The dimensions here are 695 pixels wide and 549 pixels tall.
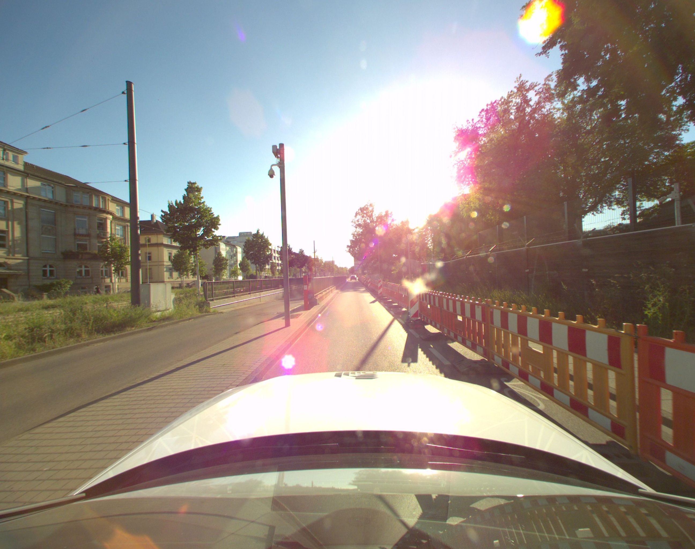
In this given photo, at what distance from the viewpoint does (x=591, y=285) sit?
626cm

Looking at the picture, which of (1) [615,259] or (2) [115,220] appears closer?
(1) [615,259]

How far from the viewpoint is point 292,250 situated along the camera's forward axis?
35195 millimetres

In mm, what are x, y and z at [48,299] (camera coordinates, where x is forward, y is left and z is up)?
(18130, 21217, -1788)

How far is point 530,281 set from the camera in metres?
9.40

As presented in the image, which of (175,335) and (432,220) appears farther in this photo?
(432,220)

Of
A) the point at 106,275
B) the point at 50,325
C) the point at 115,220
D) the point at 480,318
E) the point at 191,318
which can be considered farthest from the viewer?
the point at 115,220

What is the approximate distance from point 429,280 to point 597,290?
14.2 meters

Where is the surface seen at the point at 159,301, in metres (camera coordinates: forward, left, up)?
(10.24, 7.58, -1.13)

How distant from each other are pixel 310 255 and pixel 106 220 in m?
34.1

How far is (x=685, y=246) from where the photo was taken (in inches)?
196

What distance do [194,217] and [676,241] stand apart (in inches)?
693

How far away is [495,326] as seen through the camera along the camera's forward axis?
4.00 metres

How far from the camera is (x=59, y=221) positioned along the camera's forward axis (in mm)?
37501

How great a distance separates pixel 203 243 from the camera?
14.6 metres

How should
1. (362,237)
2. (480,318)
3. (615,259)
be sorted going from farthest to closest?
(362,237)
(615,259)
(480,318)

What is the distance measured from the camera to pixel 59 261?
122 feet

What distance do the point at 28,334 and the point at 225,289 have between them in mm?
8850

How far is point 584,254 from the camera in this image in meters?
7.16

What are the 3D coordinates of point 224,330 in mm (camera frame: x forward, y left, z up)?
(8112, 3985, -1773)

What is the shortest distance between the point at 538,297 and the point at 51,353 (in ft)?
41.0

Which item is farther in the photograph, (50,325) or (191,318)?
(191,318)

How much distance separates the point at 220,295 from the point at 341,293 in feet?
33.1
